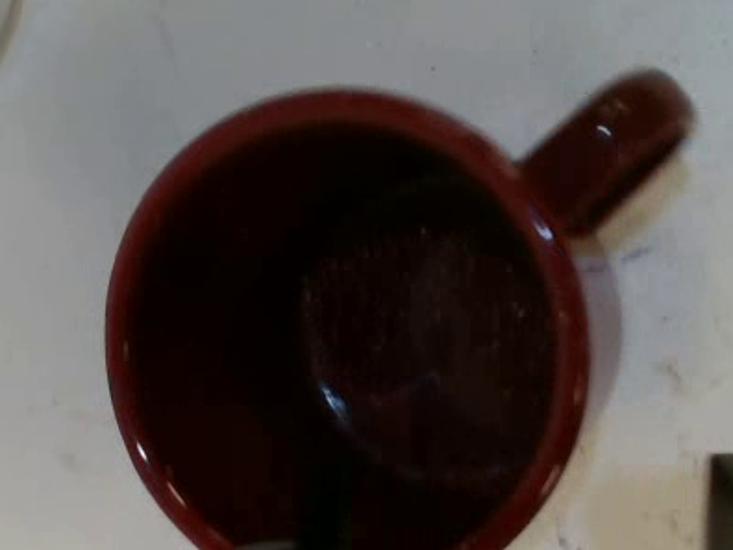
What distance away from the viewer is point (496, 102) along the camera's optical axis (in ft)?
0.954

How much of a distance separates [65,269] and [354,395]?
0.107m

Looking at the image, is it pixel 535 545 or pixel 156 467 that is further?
pixel 535 545

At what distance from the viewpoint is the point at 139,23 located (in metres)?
0.328

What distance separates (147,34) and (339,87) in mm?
63

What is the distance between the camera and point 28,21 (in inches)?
13.44

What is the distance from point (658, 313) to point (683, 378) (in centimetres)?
1.7

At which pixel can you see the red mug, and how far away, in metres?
(350, 337), 0.289 metres

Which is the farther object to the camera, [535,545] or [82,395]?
[82,395]

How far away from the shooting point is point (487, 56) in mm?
291

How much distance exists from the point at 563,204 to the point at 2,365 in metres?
0.201

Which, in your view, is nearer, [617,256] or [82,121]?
[617,256]

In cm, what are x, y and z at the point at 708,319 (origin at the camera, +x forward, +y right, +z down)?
(27.3, 8.2, 1.1)

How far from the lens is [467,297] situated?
0.278 metres

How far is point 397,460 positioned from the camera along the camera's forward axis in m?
0.284

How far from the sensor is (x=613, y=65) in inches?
11.01

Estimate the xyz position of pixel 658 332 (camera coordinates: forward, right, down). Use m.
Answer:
(0.277, 0.071, 0.014)

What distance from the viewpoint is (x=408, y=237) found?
11.12 inches
